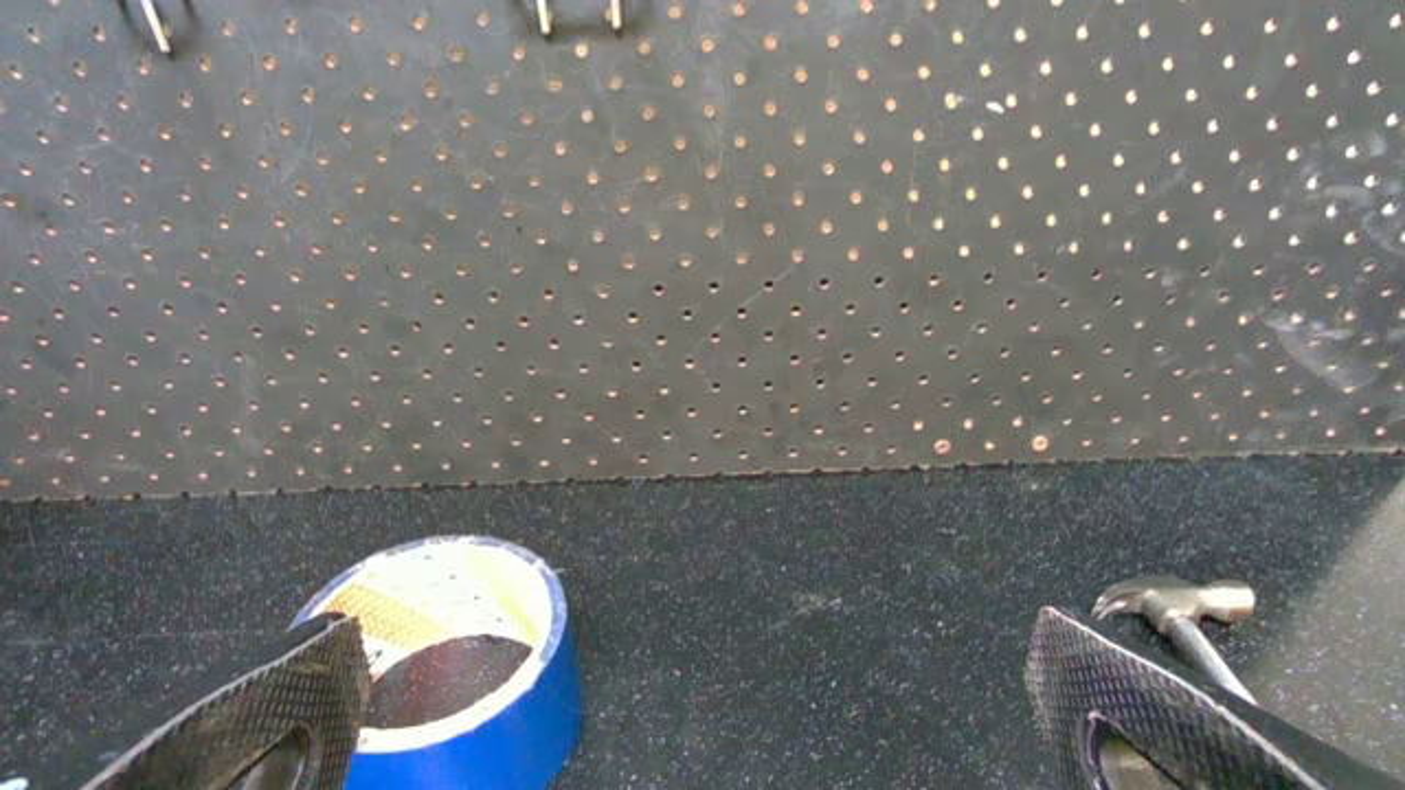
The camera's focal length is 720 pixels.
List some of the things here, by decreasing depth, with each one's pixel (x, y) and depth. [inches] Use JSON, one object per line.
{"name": "metal claw hammer", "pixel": [1173, 606], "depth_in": 10.8}
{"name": "blue tape roll", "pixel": [521, 738], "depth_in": 8.5}

